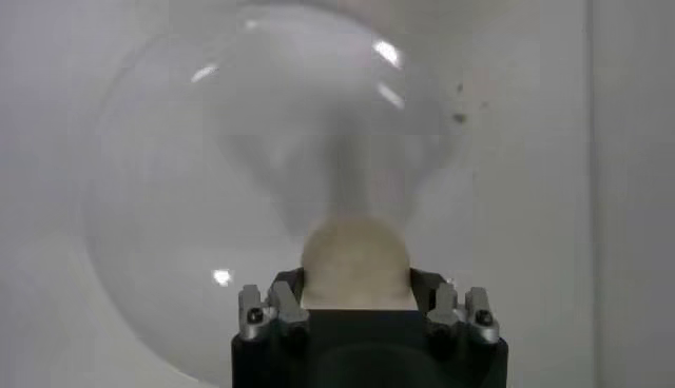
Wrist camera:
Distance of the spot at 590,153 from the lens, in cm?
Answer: 36
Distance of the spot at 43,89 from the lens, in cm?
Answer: 27
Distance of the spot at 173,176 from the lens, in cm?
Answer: 28
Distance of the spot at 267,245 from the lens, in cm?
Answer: 30
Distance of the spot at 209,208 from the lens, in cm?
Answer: 29
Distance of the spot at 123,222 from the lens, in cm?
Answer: 28
